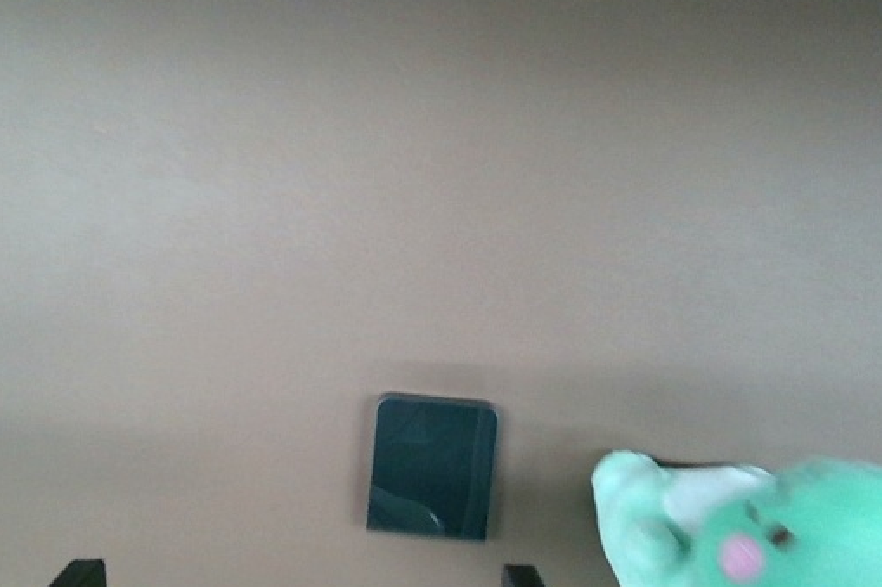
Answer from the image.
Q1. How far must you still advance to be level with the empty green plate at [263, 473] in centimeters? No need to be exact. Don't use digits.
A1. empty green plate not visible

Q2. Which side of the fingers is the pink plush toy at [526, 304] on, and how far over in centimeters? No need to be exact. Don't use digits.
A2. pink plush toy not found

Q3. Align with the pale green plush toy at [766, 568]: left or right?
A3. right

